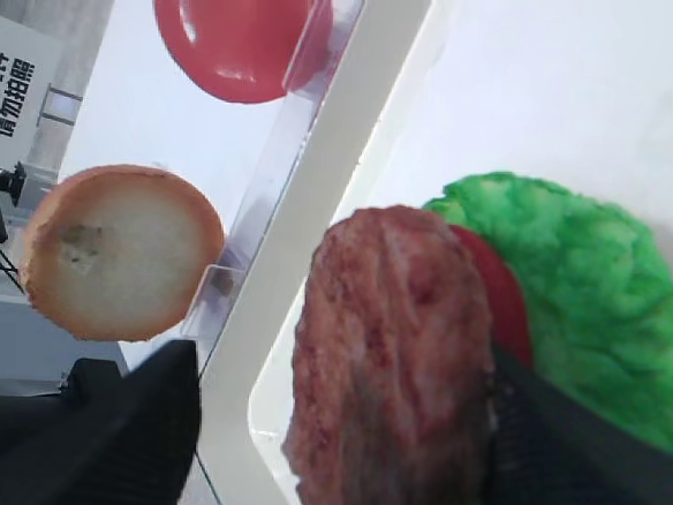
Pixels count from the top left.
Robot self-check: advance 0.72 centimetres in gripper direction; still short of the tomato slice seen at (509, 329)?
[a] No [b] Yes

[b] Yes

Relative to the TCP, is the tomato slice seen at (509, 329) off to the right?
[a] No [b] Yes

[b] Yes

